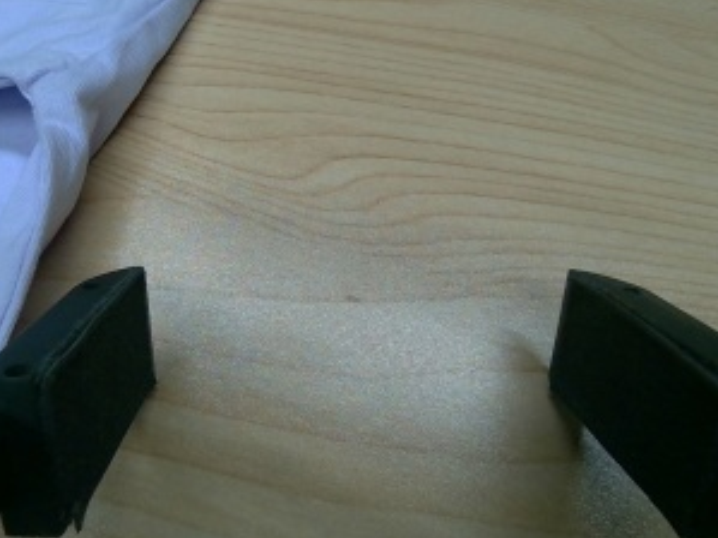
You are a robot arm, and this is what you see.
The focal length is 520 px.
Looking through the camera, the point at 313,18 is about 153 millimetres away.
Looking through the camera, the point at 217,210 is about 118 millimetres away.
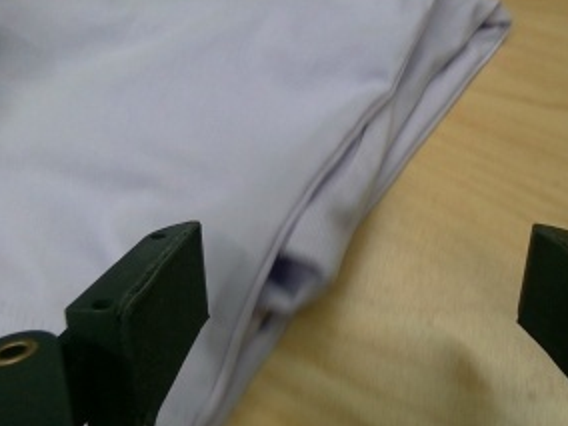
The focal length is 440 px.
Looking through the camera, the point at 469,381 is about 113 millimetres away.
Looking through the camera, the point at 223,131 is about 151 millimetres away.
